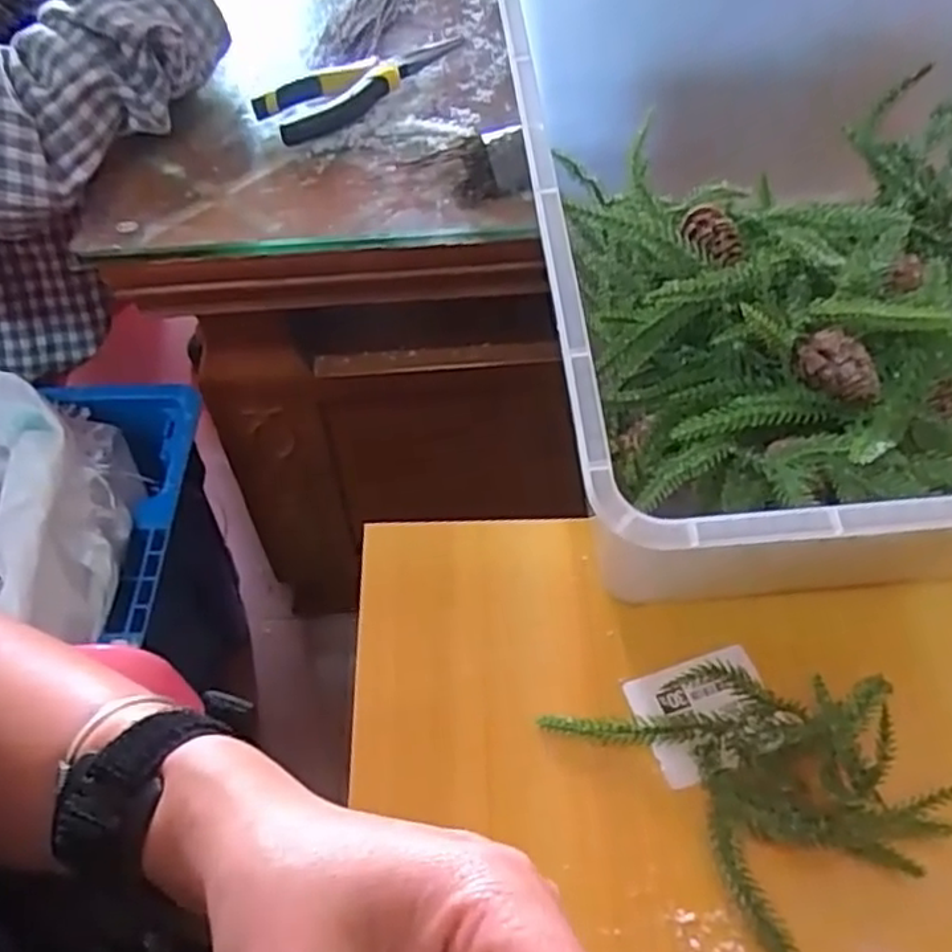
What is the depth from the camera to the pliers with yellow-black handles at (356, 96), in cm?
58.2
